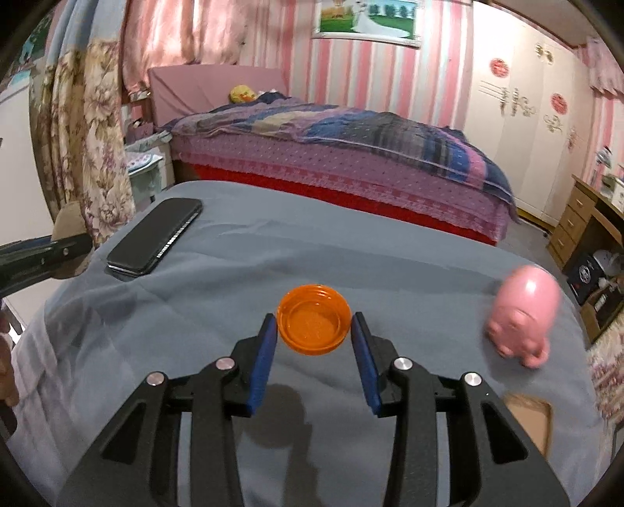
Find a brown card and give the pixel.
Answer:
[530, 421]

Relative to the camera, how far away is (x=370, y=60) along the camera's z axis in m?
2.089

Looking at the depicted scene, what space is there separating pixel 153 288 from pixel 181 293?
0.106ft

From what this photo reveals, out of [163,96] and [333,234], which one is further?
[163,96]

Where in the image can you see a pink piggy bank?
[522,316]

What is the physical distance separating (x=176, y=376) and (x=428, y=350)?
0.670 feet

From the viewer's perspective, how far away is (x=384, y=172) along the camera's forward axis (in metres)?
0.976

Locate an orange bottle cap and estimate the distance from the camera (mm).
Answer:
[313, 324], 130 mm

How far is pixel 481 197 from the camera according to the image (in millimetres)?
827

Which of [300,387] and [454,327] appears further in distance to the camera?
[454,327]

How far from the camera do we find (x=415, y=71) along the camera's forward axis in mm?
1970

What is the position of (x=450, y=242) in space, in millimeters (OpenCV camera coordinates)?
(188, -18, 290)

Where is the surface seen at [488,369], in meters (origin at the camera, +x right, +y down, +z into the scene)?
(0.159, 0.103, 0.155)

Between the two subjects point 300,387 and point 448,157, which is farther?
point 448,157

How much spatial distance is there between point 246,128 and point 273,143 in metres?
0.198

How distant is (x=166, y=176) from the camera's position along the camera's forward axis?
1.433 m

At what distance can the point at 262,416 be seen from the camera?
0.132 m

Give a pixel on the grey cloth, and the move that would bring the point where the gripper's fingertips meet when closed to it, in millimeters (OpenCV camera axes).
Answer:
(273, 265), offset (-40, -27, 106)

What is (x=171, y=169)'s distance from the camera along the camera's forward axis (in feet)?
4.763

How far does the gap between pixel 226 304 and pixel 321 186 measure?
1.012m

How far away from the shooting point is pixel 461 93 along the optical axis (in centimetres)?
188.6
